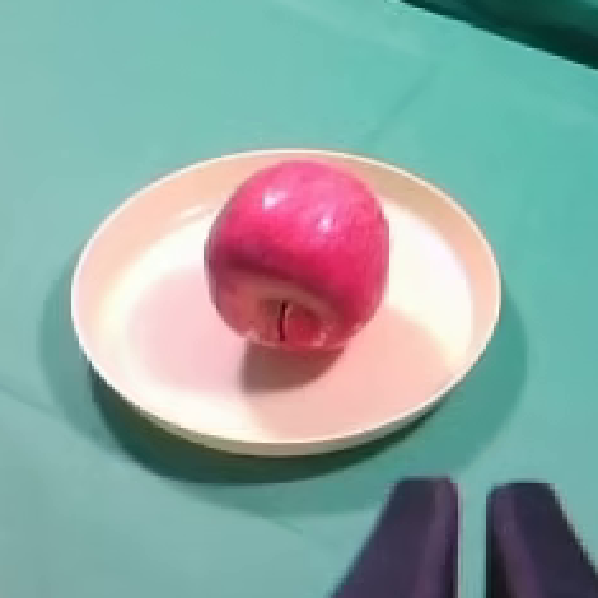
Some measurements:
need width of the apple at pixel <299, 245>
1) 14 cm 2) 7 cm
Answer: 2
